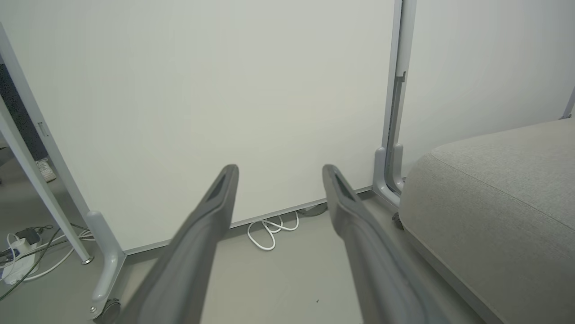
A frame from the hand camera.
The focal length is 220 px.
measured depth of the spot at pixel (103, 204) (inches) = 25
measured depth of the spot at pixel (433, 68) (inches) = 30
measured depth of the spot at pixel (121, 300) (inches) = 24
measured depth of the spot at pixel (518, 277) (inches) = 14
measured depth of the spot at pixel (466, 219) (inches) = 17
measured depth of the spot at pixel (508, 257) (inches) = 14
